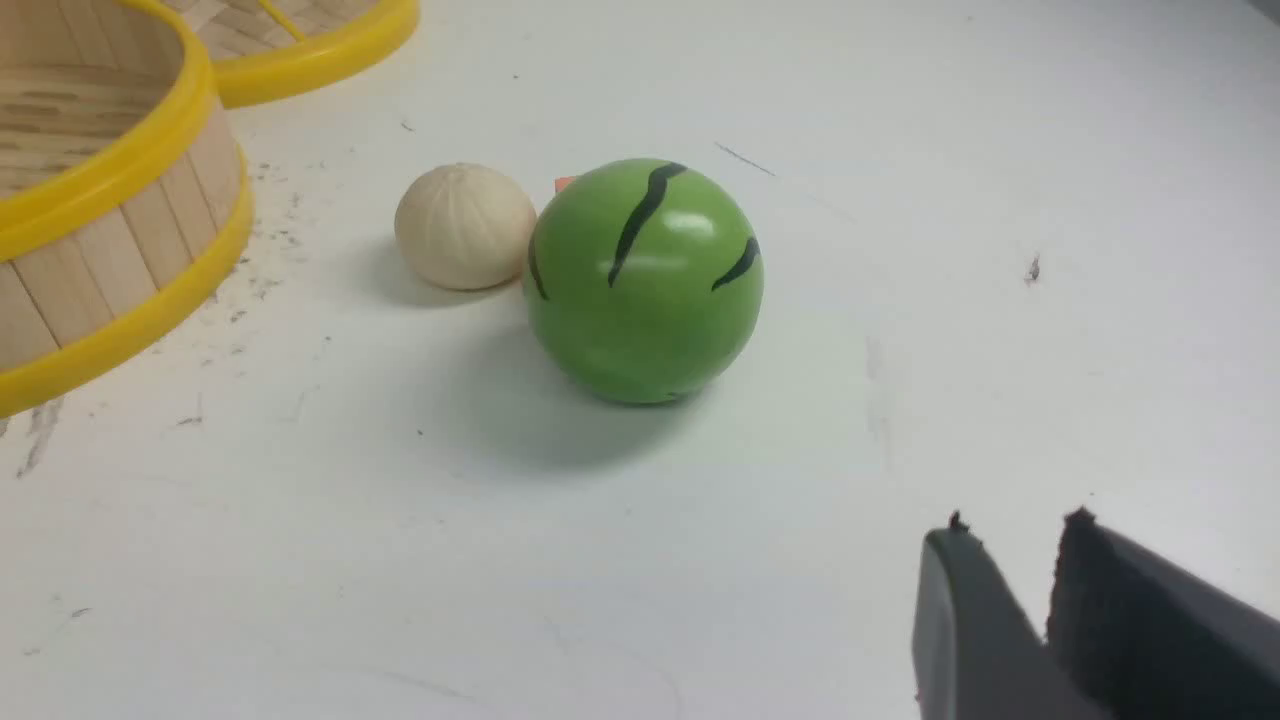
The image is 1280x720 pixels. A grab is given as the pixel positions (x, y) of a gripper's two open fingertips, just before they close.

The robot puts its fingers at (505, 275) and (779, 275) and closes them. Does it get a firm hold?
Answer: Yes

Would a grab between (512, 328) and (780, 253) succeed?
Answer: Yes

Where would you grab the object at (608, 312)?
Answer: [[517, 241], [786, 312]]

